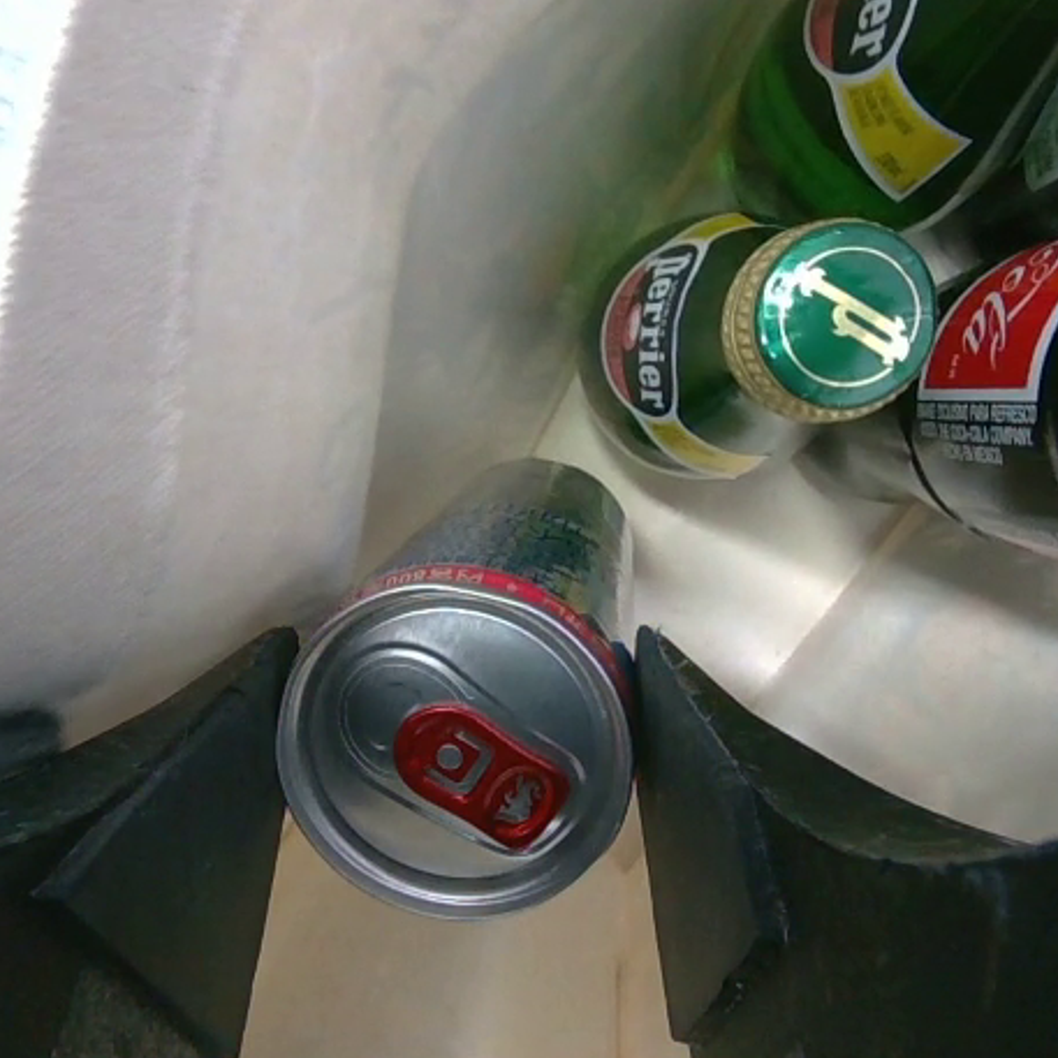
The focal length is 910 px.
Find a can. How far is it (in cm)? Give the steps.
Pixel: (454, 741)
Endpoints: (288, 688), (628, 688)
Span in pixels = 628 − 288 = 340 px
Actual span ≈ 4.8 cm
Depth = focal length × actual span ÷ span in pixels = 910 × 4.8 ÷ 340 = 12.8 cm
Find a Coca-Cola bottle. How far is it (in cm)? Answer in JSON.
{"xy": [1056, 429], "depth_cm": 13.5}
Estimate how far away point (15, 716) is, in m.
0.095
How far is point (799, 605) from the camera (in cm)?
31.2
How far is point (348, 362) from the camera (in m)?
0.135
